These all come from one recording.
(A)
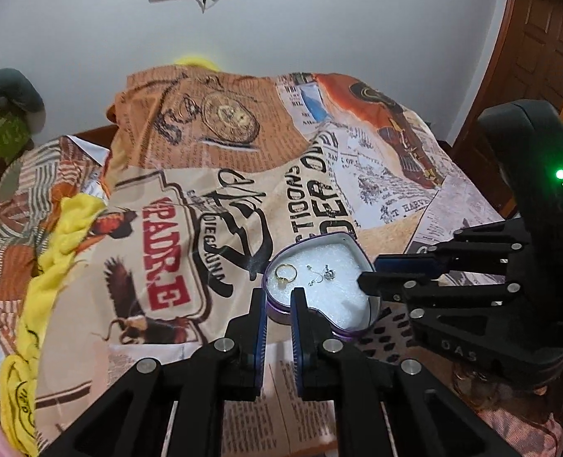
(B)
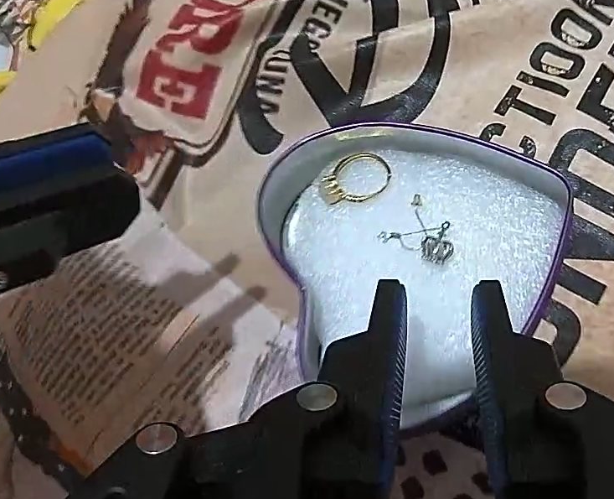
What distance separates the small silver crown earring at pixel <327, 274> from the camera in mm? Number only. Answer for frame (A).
219

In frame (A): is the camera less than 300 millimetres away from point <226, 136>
No

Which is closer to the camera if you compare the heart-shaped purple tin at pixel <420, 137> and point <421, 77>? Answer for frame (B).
heart-shaped purple tin at pixel <420, 137>

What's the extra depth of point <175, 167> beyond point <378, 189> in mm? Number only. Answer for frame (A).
67

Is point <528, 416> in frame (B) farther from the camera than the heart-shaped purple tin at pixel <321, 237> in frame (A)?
No

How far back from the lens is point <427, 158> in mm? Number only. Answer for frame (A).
474

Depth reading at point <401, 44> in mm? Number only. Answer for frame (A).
1130

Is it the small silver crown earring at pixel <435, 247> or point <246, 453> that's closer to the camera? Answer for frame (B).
point <246, 453>

